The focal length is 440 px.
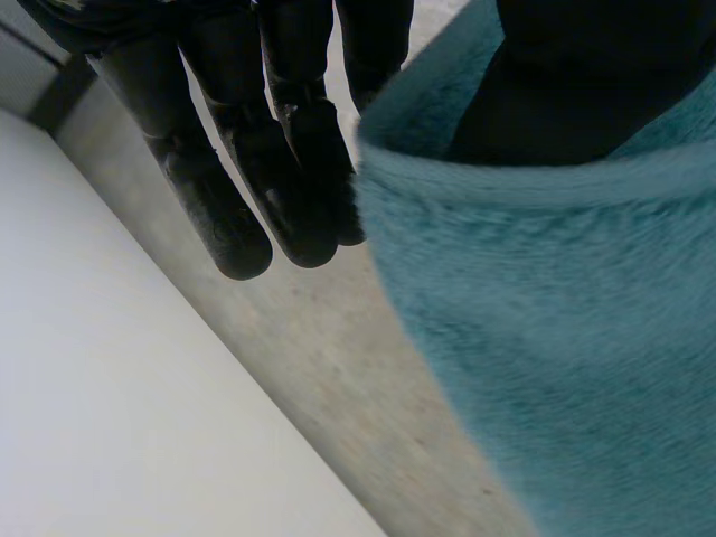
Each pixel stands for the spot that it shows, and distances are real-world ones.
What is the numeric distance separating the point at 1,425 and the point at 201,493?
166 mm

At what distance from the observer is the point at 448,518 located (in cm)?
51.5

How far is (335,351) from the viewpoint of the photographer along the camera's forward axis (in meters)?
0.64

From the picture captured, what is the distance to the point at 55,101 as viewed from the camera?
133.0cm

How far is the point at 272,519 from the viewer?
423 mm

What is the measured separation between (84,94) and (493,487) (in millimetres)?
1467

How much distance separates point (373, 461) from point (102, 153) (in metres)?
1.04

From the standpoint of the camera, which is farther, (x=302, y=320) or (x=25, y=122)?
(x=25, y=122)

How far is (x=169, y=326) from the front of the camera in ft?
2.19

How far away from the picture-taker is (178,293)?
2.701 ft

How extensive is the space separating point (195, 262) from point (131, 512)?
56.6 centimetres

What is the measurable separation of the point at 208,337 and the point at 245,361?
77 mm

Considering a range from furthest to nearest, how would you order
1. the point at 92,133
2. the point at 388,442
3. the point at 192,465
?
the point at 92,133 > the point at 388,442 > the point at 192,465

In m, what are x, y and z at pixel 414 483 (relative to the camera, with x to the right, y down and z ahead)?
(0.069, 0.263, 0.542)

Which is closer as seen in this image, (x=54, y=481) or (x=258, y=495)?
(x=54, y=481)

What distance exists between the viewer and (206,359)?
0.65 m

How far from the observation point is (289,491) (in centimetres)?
48.3

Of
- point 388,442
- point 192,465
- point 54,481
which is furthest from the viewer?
point 388,442

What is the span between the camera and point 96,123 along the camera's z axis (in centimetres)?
119.3

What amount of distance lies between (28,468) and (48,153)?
3.507 ft

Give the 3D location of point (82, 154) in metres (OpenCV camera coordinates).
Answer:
(-0.749, -0.318, 1.178)

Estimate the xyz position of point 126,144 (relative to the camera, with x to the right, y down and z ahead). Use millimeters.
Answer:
(-578, -318, 1087)

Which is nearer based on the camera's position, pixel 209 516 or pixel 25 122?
pixel 209 516
